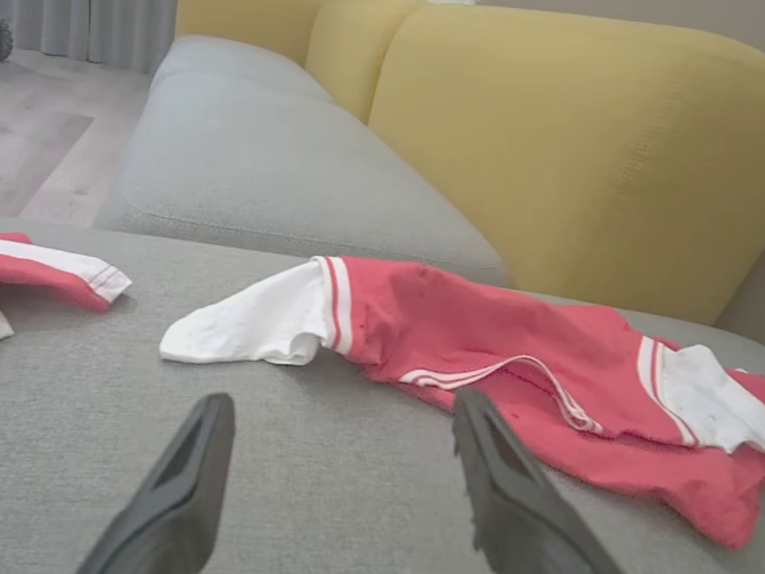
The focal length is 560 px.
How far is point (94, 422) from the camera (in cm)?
27.2
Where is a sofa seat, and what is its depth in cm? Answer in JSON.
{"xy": [261, 171], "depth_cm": 77.5}
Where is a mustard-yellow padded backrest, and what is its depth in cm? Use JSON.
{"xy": [610, 137], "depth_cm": 70.3}
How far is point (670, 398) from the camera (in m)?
0.416
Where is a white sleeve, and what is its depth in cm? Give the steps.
Location: (266, 325)
Edge pixels: (184, 362), (327, 304)
Size in pixels = sqrt((327 - 184)^2 + (362 - 304)^2) = 154 px
Physical size: about 9.0 cm
Distance = focal length * physical size / size in pixels = 560 * 9.0 / 154 = 32.7 cm
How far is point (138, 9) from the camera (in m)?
3.101
